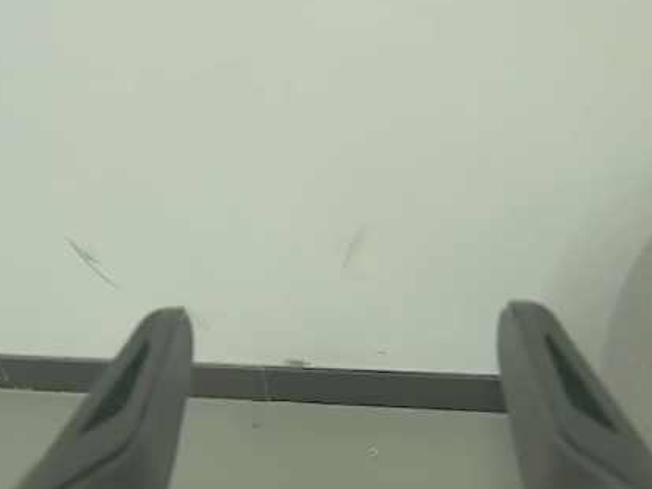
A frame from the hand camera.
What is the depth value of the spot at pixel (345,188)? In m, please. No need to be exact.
0.65m
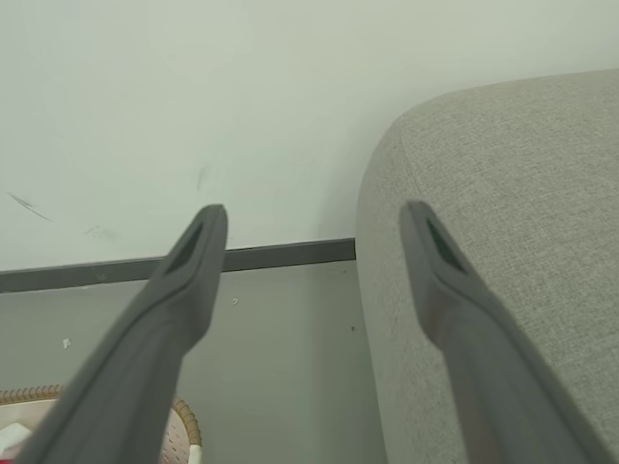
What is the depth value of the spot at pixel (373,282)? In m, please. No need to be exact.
0.37m
